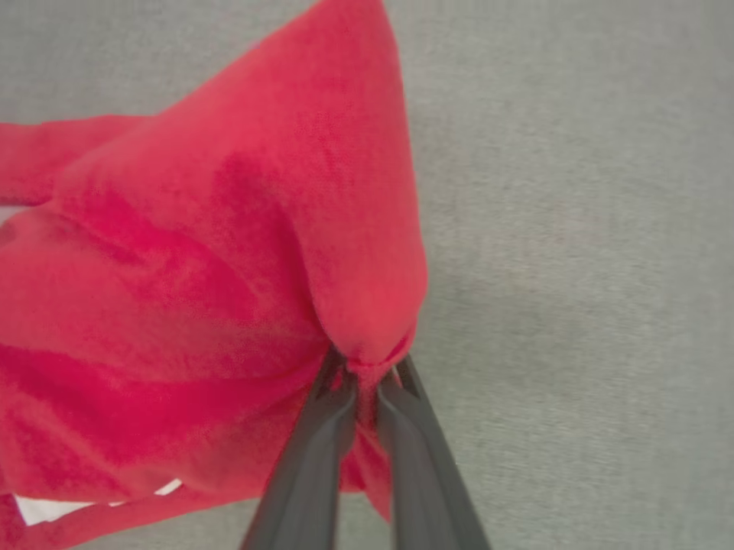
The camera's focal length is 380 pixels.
From the surface at (719, 28) to the surface at (432, 32) it is 201 mm.
The straight-line distance between the surface at (655, 54) and the surface at (614, 457) is 235 mm.
Going straight from the surface at (698, 33) to the surface at (432, 113) covers 197 mm.
The scene depth at the surface at (719, 28) is 241 mm.
Ranking the surface at (138, 62) and the surface at (655, 54) by depth, the farther comes out as the surface at (655, 54).
